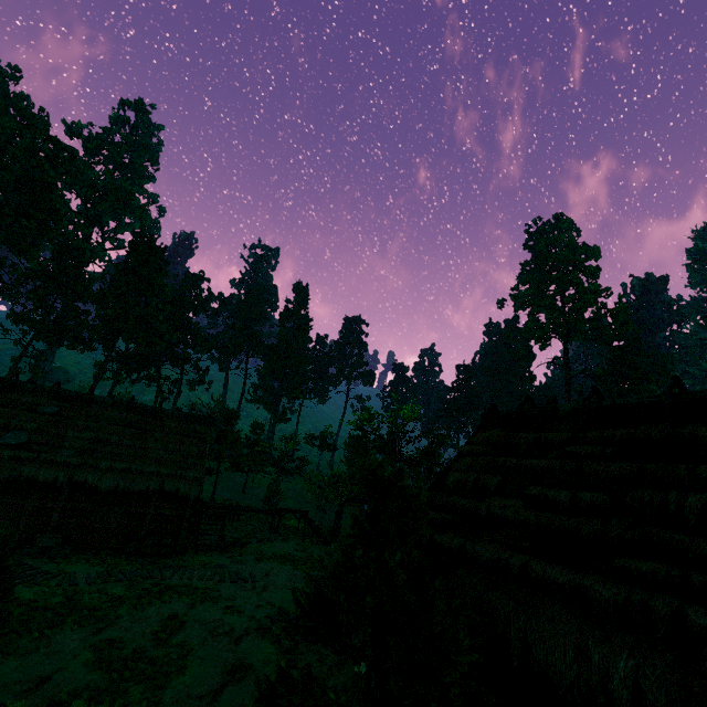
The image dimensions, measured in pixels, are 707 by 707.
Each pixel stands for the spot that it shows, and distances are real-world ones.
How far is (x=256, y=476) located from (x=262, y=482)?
1977mm

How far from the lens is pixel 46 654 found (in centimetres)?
962

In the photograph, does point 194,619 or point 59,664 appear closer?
point 59,664

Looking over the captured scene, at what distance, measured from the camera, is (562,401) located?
72500 millimetres

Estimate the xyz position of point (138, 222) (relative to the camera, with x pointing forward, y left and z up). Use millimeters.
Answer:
(58031, 35272, 21490)

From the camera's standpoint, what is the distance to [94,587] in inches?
530

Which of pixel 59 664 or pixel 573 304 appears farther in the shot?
pixel 573 304

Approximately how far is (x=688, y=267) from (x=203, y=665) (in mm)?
108673

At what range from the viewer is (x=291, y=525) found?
29.4m

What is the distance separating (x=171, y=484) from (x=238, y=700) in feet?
42.8

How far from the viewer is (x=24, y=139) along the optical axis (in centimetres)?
3931

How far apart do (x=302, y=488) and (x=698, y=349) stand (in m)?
88.6

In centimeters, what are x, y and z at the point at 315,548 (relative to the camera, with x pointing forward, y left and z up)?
(2461, 265, -1357)

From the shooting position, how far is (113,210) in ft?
183

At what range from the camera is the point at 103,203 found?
173ft

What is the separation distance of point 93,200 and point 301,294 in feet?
112

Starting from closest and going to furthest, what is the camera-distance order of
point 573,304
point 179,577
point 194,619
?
point 194,619, point 179,577, point 573,304

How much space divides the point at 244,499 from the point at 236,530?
14.8 meters

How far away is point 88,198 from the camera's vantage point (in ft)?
168

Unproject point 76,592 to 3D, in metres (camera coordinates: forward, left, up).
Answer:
(12.73, 9.96, -8.61)

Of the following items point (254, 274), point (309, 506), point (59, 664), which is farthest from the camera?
point (254, 274)

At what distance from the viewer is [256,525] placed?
28.0m

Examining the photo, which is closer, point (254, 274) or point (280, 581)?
point (280, 581)
